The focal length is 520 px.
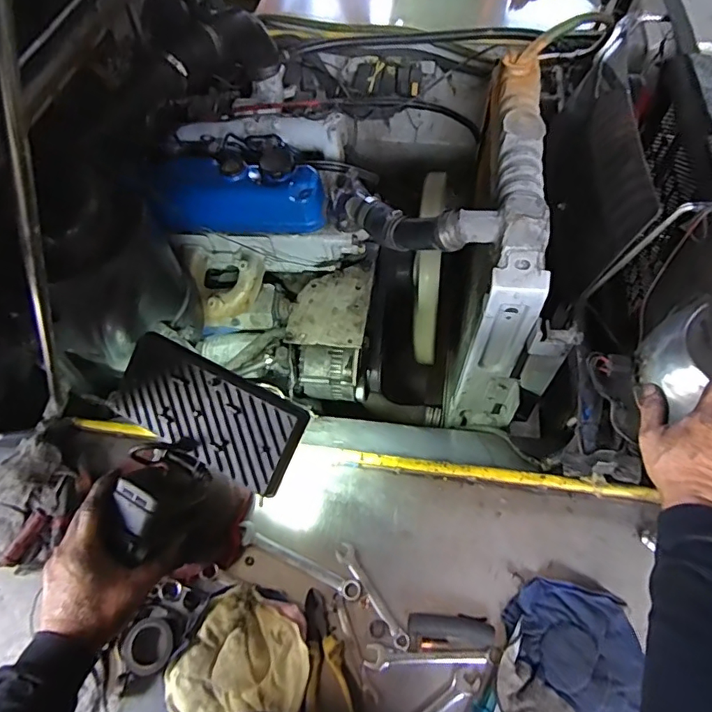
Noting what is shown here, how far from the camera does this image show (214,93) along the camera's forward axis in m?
1.162

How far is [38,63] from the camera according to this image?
0.837m

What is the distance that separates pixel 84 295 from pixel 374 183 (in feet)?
1.943

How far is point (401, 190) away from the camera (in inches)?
52.91

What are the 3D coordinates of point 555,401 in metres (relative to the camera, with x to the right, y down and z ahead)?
(0.441, 0.101, 1.144)

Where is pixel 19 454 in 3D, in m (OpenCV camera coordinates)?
(-0.439, 0.128, 0.674)

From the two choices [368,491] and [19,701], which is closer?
[19,701]

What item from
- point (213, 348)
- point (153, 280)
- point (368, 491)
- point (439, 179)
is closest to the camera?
point (368, 491)

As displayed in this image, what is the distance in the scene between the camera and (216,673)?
21.83 inches

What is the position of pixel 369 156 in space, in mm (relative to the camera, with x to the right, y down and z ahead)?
(34, -504, 1306)

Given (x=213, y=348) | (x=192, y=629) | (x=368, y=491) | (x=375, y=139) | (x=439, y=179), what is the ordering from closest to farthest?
1. (x=192, y=629)
2. (x=368, y=491)
3. (x=439, y=179)
4. (x=213, y=348)
5. (x=375, y=139)

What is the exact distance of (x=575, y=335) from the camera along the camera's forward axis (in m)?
0.755

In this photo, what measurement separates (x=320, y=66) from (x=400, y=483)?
103.6 cm

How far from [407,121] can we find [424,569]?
1048mm

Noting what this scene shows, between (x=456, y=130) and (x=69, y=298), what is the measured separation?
0.984 m

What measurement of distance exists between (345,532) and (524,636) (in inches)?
8.79

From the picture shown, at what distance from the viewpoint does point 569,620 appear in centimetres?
55.9

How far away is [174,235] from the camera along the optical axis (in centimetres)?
98.3

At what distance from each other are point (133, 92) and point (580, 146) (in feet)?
2.536

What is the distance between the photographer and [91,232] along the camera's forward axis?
702mm

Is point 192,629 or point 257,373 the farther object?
point 257,373

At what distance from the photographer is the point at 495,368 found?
875mm

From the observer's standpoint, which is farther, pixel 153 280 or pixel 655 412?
pixel 153 280
